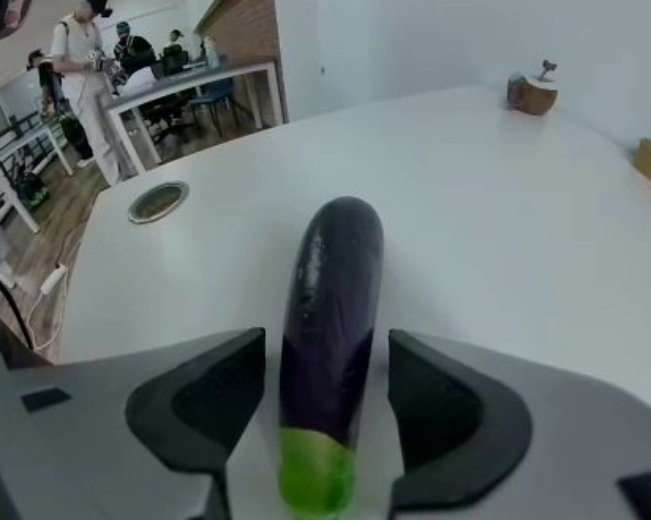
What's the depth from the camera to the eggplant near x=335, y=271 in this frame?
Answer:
11.0 cm.
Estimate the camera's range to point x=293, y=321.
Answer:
10.7 cm.
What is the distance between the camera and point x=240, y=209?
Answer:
20.1 cm.
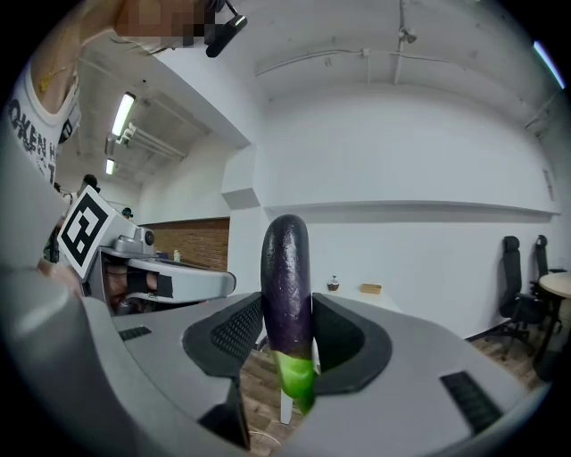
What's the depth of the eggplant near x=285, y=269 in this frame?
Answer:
10.2 cm.
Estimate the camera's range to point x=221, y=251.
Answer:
180.3 cm.
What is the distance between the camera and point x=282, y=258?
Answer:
10.6 cm.
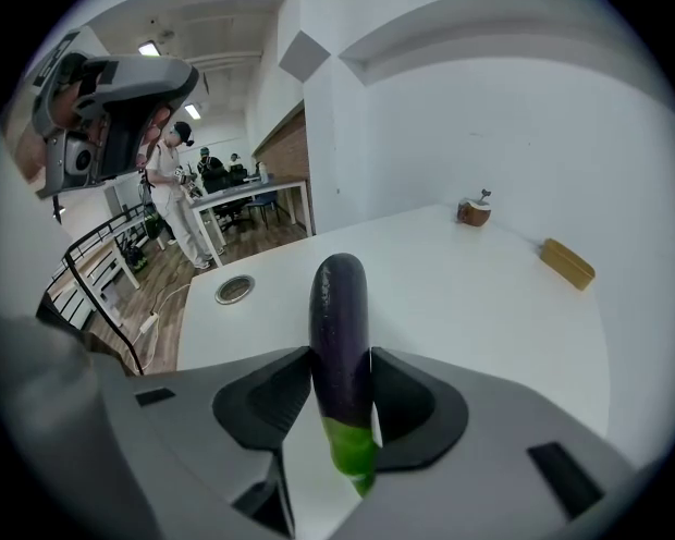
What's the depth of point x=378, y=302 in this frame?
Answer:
21.9 cm.
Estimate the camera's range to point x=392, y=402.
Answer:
7.6 cm.
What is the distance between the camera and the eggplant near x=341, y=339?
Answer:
9.9 cm.
